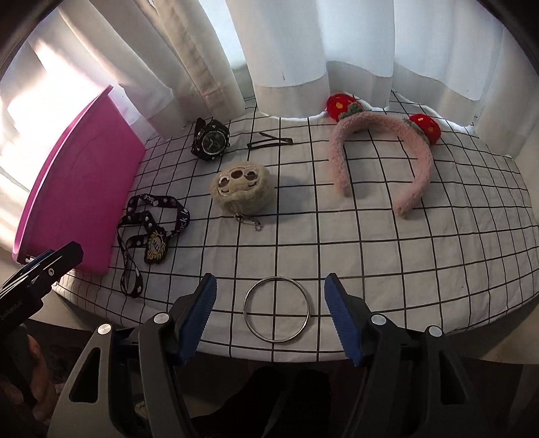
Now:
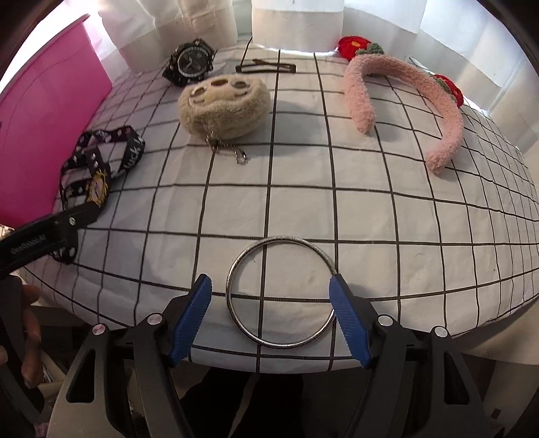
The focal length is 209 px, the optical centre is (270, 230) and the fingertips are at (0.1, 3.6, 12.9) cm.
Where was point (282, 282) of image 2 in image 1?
[285, 304]
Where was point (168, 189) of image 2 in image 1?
[212, 248]
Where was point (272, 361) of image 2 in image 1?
[280, 354]
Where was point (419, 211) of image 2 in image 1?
[383, 251]
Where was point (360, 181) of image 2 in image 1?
[337, 236]
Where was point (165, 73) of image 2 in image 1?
[193, 151]
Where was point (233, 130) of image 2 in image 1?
[250, 209]
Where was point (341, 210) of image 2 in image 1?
[322, 258]
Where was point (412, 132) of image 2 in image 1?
[385, 184]
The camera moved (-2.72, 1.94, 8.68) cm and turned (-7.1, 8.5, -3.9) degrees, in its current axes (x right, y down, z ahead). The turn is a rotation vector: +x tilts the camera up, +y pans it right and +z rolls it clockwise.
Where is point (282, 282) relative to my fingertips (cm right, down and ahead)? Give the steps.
Same point in image 1: (285, 304)
Lens distortion: small
Without the rotation = (285, 304) rotated by (7.1, -8.5, 3.9) degrees = (250, 276)
Parallax in x = 250 - 282 = -32 px
Pixels from centre = 250 - 270 = -20 px
Depth = (focal length × move right - pixels from centre × move ahead) / parallax = (209 × (-2.72) - (-20) × 8.68) / (-32) = (-568.48 - (-173.6)) / (-32) = -394.88 / (-32) = 12.3 cm
Right of the camera = (x - centre x) × depth / focal length = (282 - 270) × 12.3 / 209 = 0.7 cm
Down from the camera = (y - centre y) × depth / focal length = (282 - 230) × 12.3 / 209 = 3.1 cm
From the fingertips = (right, down, depth) - fingertips = (0.7, 3.1, 12.3) - (0.1, 3.6, 12.9) = (0.6, -0.5, -0.6) cm
Between the fingers? yes
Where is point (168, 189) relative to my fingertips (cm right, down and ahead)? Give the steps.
Same point in image 1: (212, 248)
Lens distortion: too large to triangulate
Depth ≈ 15.2 cm
Right of the camera ≈ -8.3 cm
Down from the camera ≈ -3.3 cm
From the fingertips = (right, down, depth) - fingertips = (-8.3, -3.3, 15.2) - (0.1, 3.6, 12.9) = (-8.4, -6.9, 2.3) cm
Between the fingers? no
